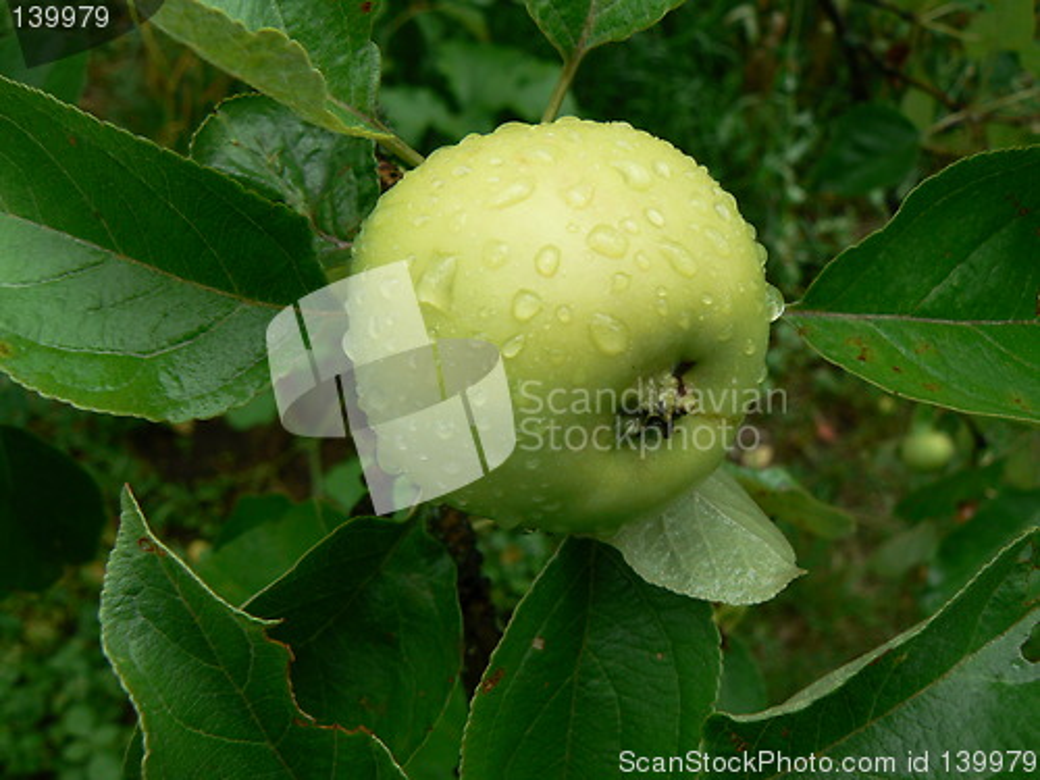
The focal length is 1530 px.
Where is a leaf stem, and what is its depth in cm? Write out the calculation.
Pixel: (562, 88)
Opposite edges: (546, 121), (581, 53)
Span in pixels = √((581 − 546)² + (121 − 53)²) = 76 px
Real span ≈ 1.3 cm
Depth = focal length × real span ÷ span in pixels = 1530 × 1.3 ÷ 76 = 26.2 cm
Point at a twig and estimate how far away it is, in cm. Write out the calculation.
Pixel: (469, 595)
Opposite edges: (454, 510), (475, 691)
Span in pixels = √((475 − 454)² + (691 − 510)²) = 182 px
Real span ≈ 3.3 cm
Depth = focal length × real span ÷ span in pixels = 1530 × 3.3 ÷ 182 = 27.7 cm
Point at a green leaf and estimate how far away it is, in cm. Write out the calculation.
Pixel: (371, 631)
Opposite edges: (348, 523), (400, 762)
Span in pixels = √((400 − 348)² + (762 − 523)²) = 245 px
Real span ≈ 4.1 cm
Depth = focal length × real span ÷ span in pixels = 1530 × 4.1 ÷ 245 = 25.6 cm
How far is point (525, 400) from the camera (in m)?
0.21
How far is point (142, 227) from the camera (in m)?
0.22
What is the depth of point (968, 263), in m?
0.25
